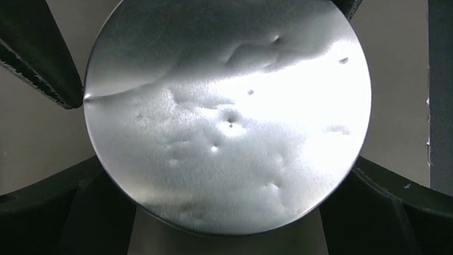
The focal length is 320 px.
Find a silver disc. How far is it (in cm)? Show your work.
Position in the image: (227, 102)
Edge pixels: (85, 96), (370, 96)
Apparent size = 370 - 85 = 285 px
Actual size ≈ 8.0 cm
Depth = focal length × actual size / apparent size = 320 × 8.0 / 285 = 9.0 cm
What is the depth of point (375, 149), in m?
0.149
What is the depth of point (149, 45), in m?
0.092
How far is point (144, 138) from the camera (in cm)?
8.6
